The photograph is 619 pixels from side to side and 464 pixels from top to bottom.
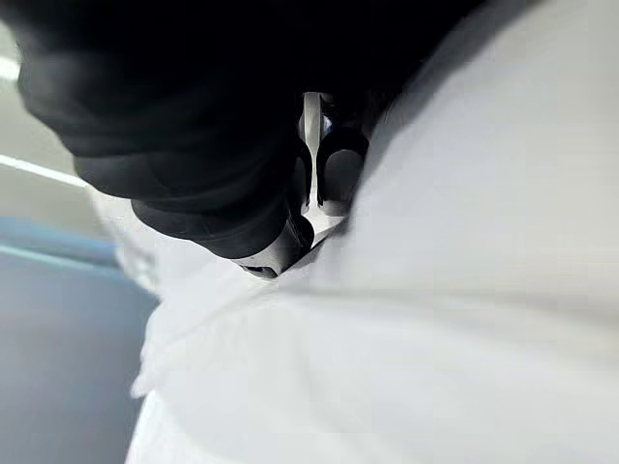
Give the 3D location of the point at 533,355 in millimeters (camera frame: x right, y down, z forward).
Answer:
(43, 21, 54)

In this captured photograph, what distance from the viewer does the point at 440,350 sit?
6.5cm

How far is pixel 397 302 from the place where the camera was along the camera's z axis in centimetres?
7.5

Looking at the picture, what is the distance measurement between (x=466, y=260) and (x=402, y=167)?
0.105 feet

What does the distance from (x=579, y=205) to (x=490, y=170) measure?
1.8cm

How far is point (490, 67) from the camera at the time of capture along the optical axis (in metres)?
0.070

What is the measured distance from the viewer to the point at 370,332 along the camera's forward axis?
0.078m

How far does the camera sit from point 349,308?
0.280 ft

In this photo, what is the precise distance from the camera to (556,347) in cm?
5.2

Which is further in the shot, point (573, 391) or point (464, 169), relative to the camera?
point (464, 169)

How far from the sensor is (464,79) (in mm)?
73

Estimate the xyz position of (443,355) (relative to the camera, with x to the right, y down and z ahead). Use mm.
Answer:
(31, 25, 65)

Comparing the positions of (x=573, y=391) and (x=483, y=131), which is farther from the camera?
(x=483, y=131)

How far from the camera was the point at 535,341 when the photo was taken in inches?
2.14

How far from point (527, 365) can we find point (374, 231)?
1.85 inches

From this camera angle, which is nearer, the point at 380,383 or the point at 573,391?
the point at 573,391

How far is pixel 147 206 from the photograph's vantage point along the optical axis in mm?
64

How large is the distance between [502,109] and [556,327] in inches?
1.91

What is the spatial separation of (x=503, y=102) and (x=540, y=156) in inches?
0.63

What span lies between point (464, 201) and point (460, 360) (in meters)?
0.036

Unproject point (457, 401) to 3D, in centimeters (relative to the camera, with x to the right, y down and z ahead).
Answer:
(3.3, 3.4, 6.2)
